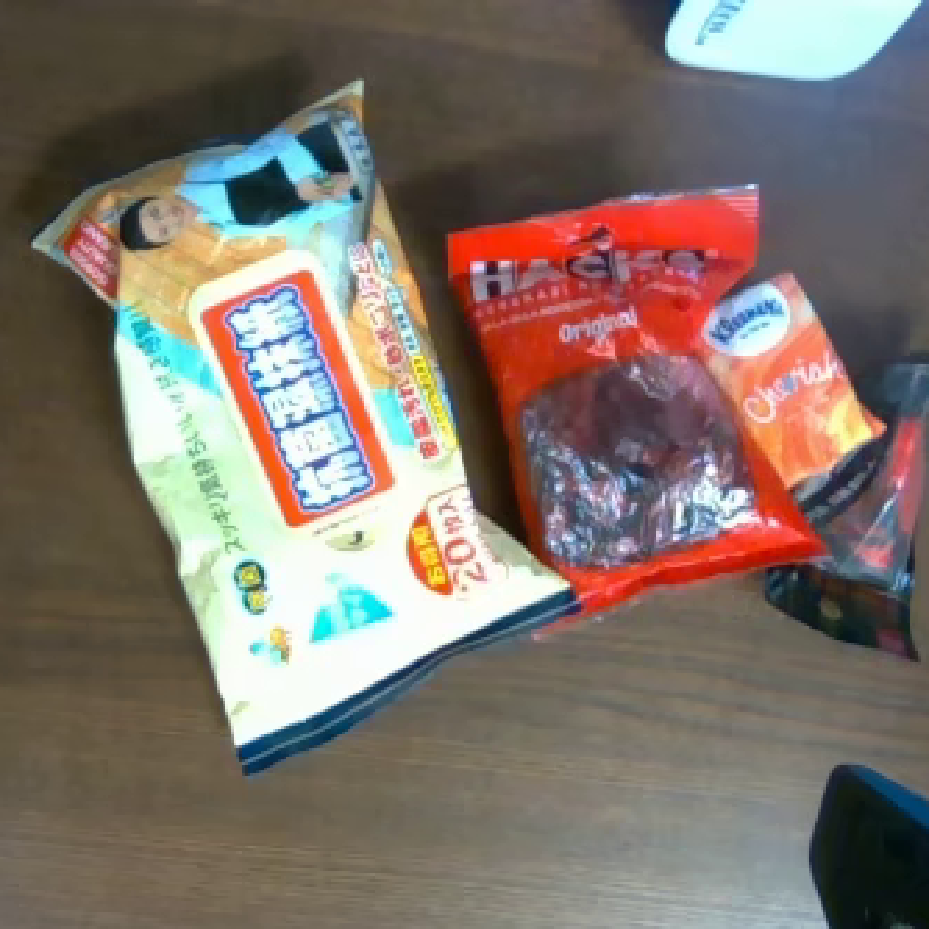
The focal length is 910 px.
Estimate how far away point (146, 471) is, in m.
0.327
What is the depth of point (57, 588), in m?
0.344
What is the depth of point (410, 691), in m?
0.354
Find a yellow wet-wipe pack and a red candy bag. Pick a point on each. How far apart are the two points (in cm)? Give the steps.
Yellow wet-wipe pack: pixel (354, 574), depth: about 32.8 cm
Red candy bag: pixel (657, 502), depth: about 32.6 cm
Offset in the image plane: about 11.3 cm
Depth offset = 32.8 - 32.6 = 0.2 cm
Distance = sqrt(offset in the image plane^2 + depth offset^2) = sqrt(11.3^2 + 0.2^2) = 11.3 cm
